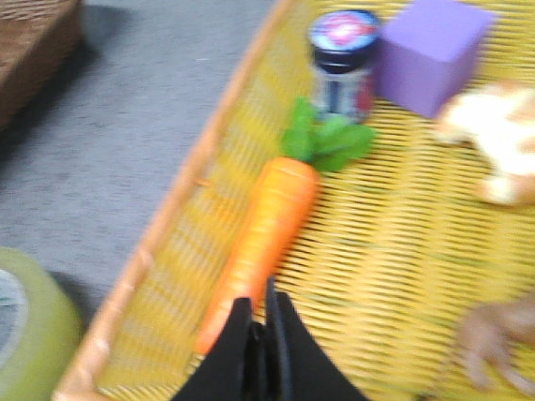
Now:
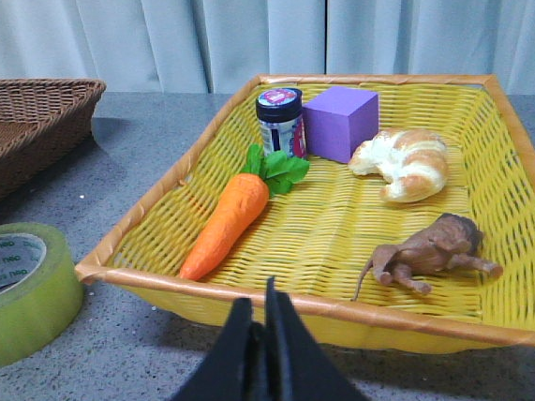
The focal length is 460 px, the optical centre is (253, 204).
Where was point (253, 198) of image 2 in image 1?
[297, 203]
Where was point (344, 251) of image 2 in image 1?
[420, 288]
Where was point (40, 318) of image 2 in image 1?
[28, 398]
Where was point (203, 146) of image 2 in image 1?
[232, 110]
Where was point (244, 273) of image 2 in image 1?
hidden
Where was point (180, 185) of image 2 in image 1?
[199, 185]
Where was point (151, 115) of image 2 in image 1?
[159, 4]
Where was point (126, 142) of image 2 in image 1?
[127, 55]
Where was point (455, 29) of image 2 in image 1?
out of view
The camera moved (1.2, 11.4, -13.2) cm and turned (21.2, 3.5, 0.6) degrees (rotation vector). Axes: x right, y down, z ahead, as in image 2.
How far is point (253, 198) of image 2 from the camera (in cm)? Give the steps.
Match in image 1: (297, 203)
Lens distortion: small
With the camera's turn undone = (297, 203) rotated by (-21.2, -3.5, -0.6) degrees = (271, 381)
Parallax in y = 381 − 198 = 183 px
Pixels from centre = 381 − 204 = 177 px
Depth = (focal length × move down − pixels from centre × move ahead) ÷ parallax = (460 × 11.4 − 177 × (-13.2)) ÷ 183 = (5244 − (-2336.4)) ÷ 183 = 7580.4 ÷ 183 = 41.4 cm
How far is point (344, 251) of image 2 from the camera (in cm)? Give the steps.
Match in image 1: (420, 288)
Lens distortion: small
With the camera's turn undone = (420, 288) rotated by (-21.2, -3.5, -0.6) degrees = (413, 480)
Parallax in y = 480 − 251 = 229 px
Pixels from centre = 480 − 204 = 276 px
Depth = (focal length × move down − pixels from centre × move ahead) ÷ parallax = (460 × 11.4 − 276 × (-13.2)) ÷ 229 = (5244 − (-3643.2)) ÷ 229 = 8887.2 ÷ 229 = 38.8 cm
